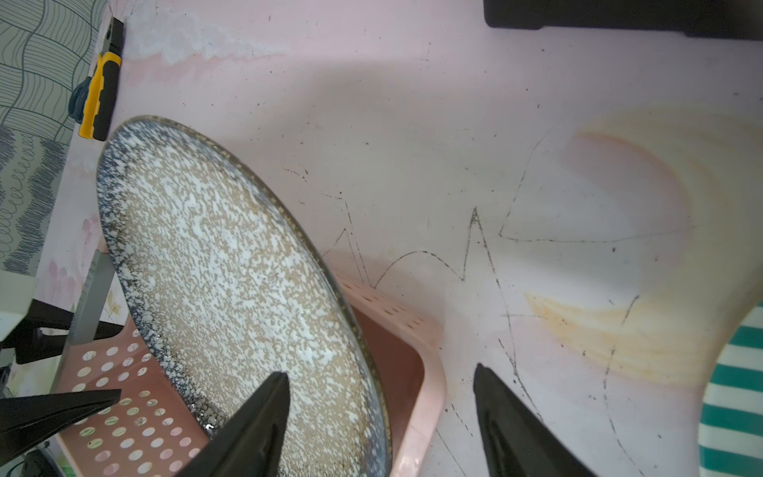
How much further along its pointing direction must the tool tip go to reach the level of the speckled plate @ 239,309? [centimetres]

6.8 centimeters forward.

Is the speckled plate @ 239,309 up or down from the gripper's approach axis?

You'd move down.

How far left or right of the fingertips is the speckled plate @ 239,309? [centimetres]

8.9 centimeters to the left or so.

